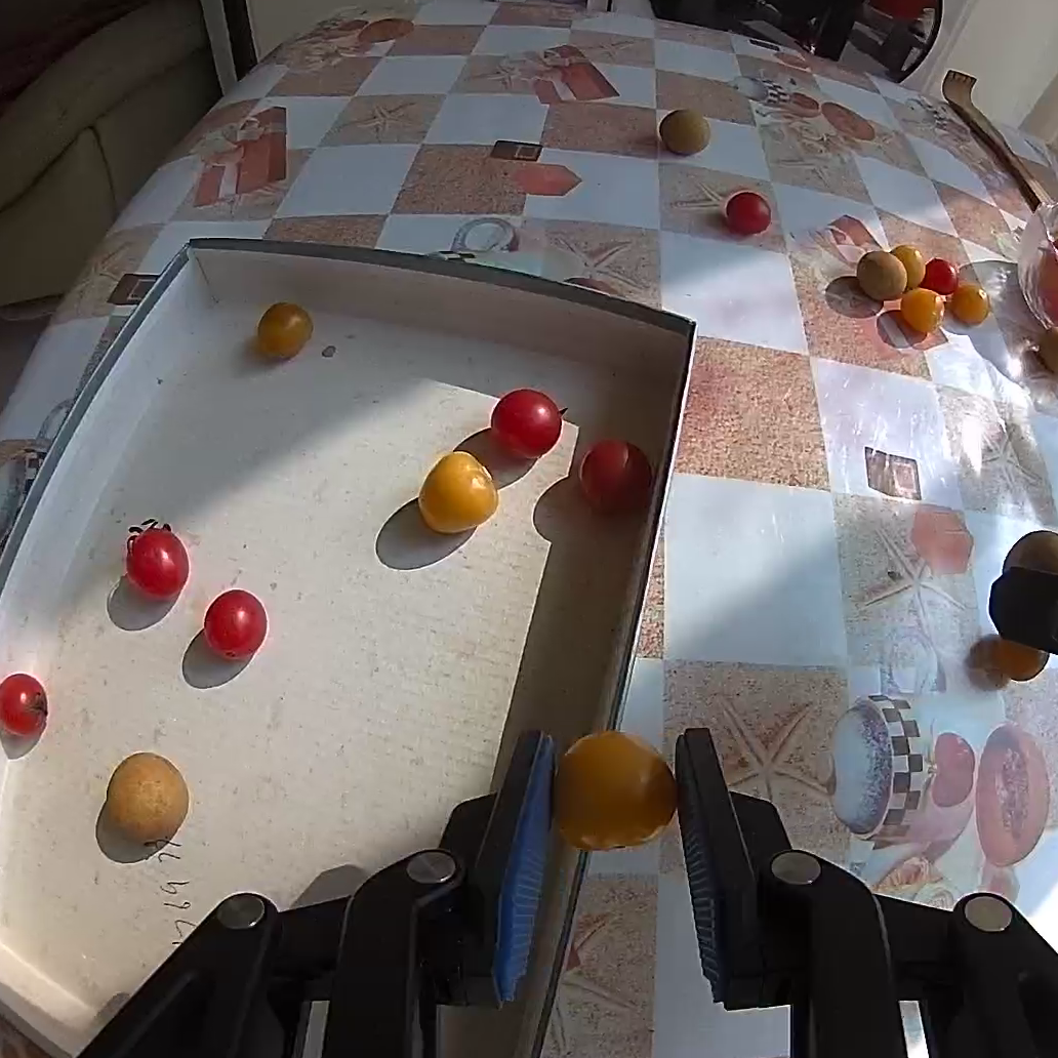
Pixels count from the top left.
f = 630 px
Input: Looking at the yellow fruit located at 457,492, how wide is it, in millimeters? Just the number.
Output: 24
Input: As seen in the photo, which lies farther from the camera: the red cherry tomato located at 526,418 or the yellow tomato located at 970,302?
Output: yellow tomato
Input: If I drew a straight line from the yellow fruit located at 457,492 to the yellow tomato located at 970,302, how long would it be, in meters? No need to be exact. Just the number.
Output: 0.27
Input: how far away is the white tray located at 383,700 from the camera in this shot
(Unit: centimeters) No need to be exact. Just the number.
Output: 18
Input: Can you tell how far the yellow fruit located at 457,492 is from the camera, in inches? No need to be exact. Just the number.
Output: 7
